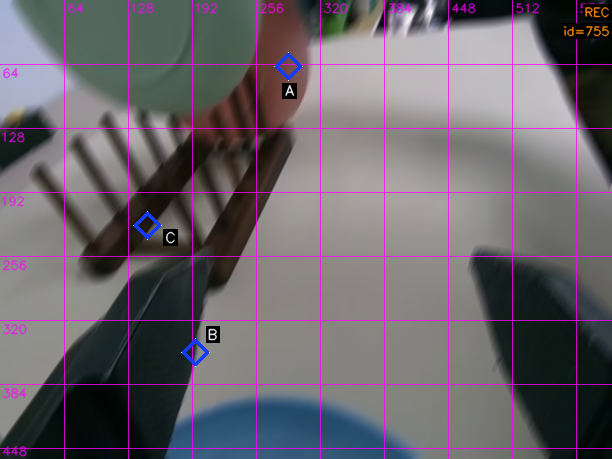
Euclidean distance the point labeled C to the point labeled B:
283 millimetres
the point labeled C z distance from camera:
342 millimetres
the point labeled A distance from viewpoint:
324 millimetres
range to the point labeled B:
88 millimetres
